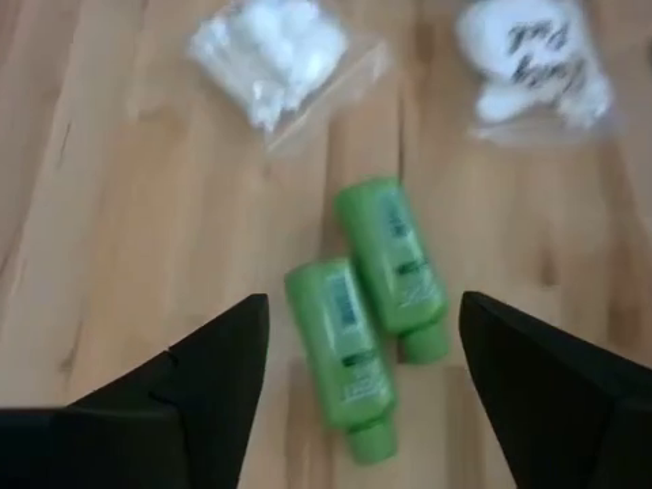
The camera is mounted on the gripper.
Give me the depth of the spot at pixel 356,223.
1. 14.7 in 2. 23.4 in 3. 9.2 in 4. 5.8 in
3
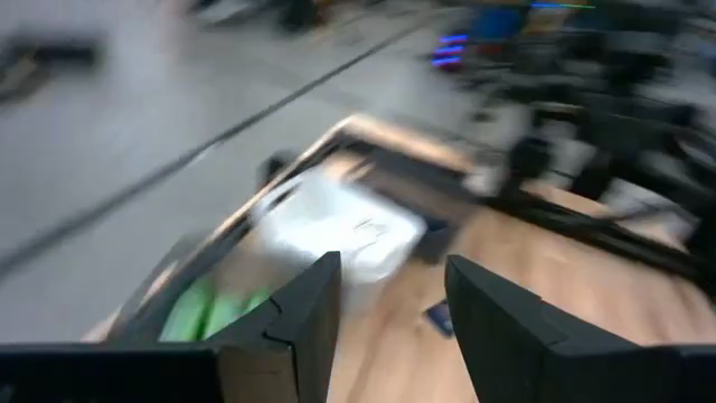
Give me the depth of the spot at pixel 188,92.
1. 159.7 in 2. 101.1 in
2
